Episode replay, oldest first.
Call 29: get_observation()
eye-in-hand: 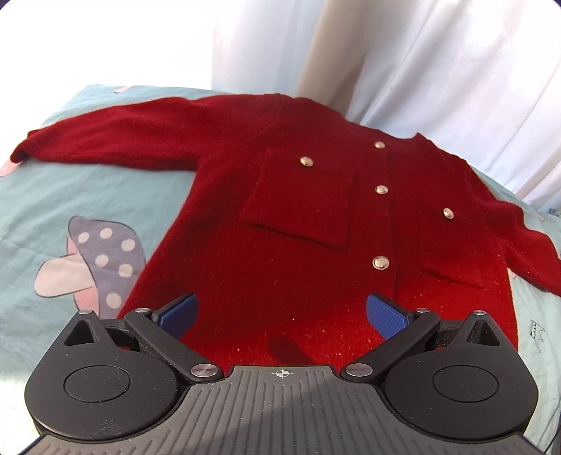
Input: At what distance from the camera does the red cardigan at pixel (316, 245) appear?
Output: 10.5 inches
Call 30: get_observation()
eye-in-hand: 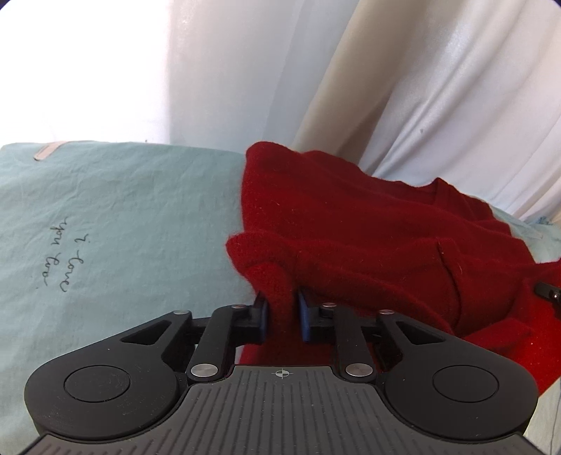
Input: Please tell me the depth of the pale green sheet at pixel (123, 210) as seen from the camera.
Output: 8.7 inches
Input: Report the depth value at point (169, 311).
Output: 7.0 inches
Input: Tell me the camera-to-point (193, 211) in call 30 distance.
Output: 9.6 inches
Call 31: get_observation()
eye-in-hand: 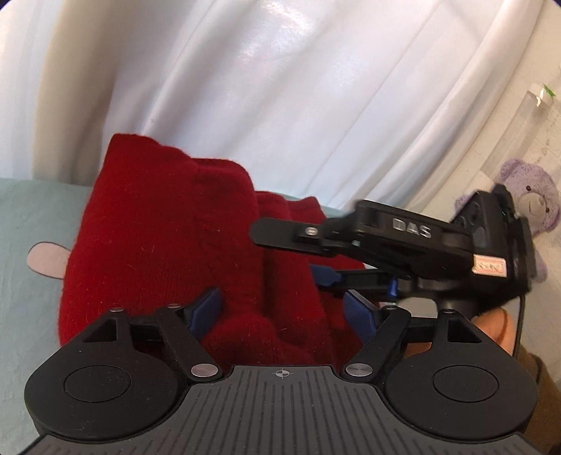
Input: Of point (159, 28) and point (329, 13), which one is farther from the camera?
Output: point (329, 13)
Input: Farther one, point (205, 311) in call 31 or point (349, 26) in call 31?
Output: point (349, 26) in call 31
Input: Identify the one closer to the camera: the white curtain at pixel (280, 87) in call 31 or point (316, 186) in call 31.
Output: the white curtain at pixel (280, 87) in call 31
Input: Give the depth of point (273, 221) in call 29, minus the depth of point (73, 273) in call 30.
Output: 4.1 inches
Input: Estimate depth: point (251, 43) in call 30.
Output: 9.4 inches
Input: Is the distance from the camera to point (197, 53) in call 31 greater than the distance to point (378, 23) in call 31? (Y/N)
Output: N
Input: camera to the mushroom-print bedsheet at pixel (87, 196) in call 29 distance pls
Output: 10.5 inches
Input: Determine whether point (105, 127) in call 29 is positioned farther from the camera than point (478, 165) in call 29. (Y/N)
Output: N
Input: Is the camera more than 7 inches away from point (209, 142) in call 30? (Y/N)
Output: Y
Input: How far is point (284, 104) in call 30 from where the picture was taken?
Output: 12.2 inches
